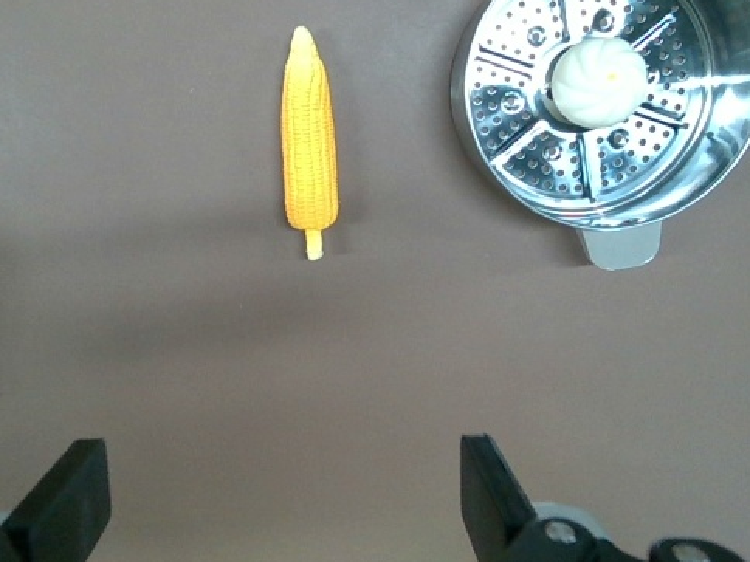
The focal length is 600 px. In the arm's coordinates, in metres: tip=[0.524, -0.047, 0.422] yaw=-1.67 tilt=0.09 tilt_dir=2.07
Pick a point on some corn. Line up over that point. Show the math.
Corn: at (307, 109)
Spot straight below the gripper: (344, 217)
Gap right in the picture ≈ -0.029 m
Gap up in the picture ≈ 0.102 m
Picture right, in the arm's axes = (cos(yaw), sin(yaw)) = (cos(-1.67), sin(-1.67)) = (-0.099, -0.995)
Picture up, in the arm's axes = (-sin(yaw), cos(yaw)) = (0.995, -0.099)
Move = gap right × picture right + gap up × picture up = -0.029 × (-0.099, -0.995) + 0.102 × (0.995, -0.099) = (0.104, 0.019) m
Goal = tip + move = (0.524, -0.047) + (0.104, 0.019) = (0.628, -0.028) m
Distance to move = √(0.104² + 0.019²) = 0.106 m
Lined up already (within 0.02 m)? 0.106 ≥ 0.02, so no
